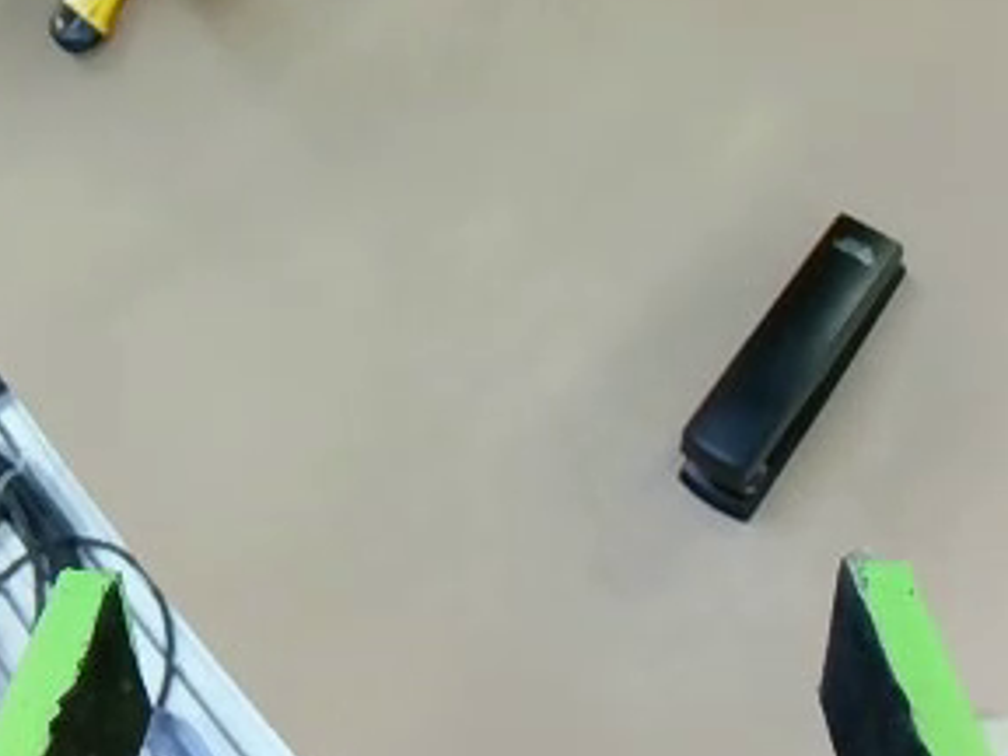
How much is the width of the stapler @ column 792, row 365? (in inches) Leave out the unit.
=> 1.4
Sanity check: how long is the stapler @ column 792, row 365 really? (in inches) Leave out the unit.
=> 4.7
the depth at the stapler @ column 792, row 365? (in inches) Leave out the unit.
=> 17.3
